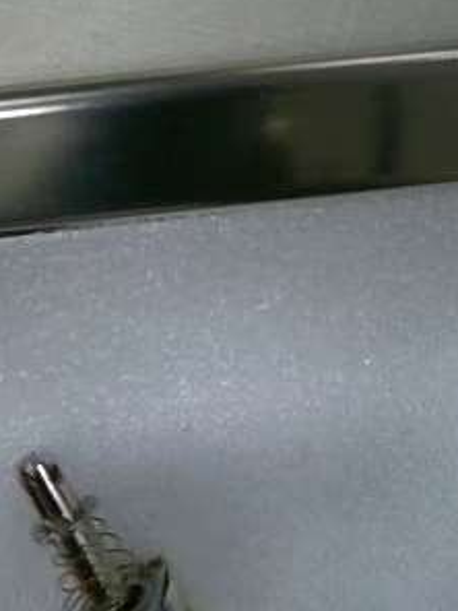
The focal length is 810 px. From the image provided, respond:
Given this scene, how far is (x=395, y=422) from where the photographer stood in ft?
0.38

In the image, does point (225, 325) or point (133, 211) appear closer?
point (133, 211)

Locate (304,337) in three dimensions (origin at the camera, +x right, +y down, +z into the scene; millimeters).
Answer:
(10, 4, 109)

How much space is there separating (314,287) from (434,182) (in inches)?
1.34

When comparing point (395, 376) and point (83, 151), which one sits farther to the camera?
point (395, 376)

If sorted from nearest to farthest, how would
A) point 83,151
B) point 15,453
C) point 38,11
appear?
1. point 83,151
2. point 38,11
3. point 15,453

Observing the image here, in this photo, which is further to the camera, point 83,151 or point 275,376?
point 275,376

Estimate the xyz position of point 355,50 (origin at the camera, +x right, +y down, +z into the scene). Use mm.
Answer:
(15, -30, 97)

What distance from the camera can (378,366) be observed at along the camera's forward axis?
0.11m

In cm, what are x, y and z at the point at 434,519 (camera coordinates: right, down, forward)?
(3.1, 3.2, 12.4)

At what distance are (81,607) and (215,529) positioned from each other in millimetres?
23

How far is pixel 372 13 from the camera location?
0.311 feet

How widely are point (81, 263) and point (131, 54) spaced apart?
0.03 metres

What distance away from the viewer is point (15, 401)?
4.25 inches

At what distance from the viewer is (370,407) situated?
0.12 m

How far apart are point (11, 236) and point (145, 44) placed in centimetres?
2.8

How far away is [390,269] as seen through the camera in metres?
0.11

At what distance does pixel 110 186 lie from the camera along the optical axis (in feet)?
0.23

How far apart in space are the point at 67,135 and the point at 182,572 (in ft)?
0.25

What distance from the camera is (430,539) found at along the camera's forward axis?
0.13 m

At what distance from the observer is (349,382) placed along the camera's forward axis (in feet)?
0.37

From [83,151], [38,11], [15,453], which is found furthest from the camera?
[15,453]
